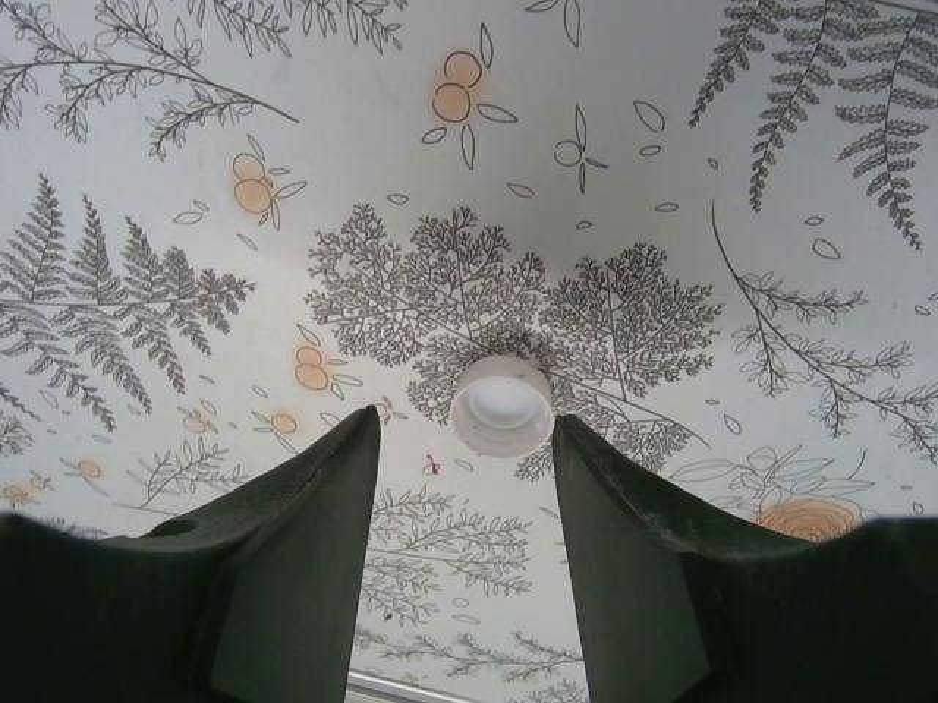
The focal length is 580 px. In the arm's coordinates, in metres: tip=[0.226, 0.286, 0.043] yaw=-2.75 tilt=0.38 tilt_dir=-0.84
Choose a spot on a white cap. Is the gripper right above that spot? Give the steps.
White cap: at (500, 413)
Spot straight below the gripper: (478, 369)
Gap right in the picture ≈ 0.006 m
Gap up in the picture ≈ -0.020 m
Picture right, in the arm's axes = (cos(yaw), sin(yaw)) = (cos(-2.75), sin(-2.75)) = (-0.924, -0.382)
Picture up, in the arm's axes = (-sin(yaw), cos(yaw)) = (0.382, -0.924)
Move = gap right × picture right + gap up × picture up = 0.006 × (-0.924, -0.382) + (-0.020) × (0.382, -0.924) = (-0.013, 0.016) m
Goal = tip + move = (0.226, 0.286) + (-0.013, 0.016) = (0.213, 0.302) m
Distance to move = √((-0.013)² + 0.016²) = 0.021 m
Lined up (within 0.02 m)? 0.021 ≥ 0.02, so no
